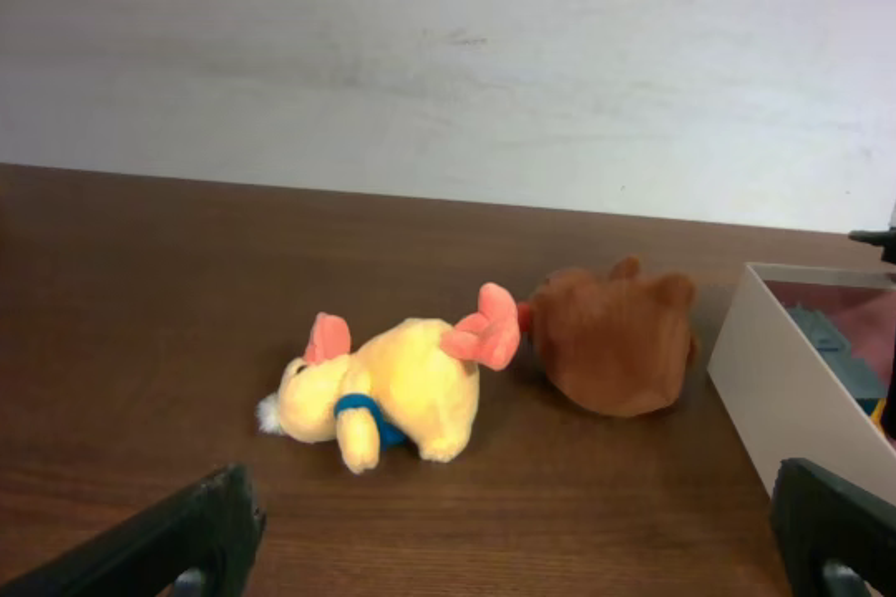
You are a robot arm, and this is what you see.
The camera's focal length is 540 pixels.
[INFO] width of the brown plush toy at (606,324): 4.0 inches
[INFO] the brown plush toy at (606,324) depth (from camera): 12.9 inches
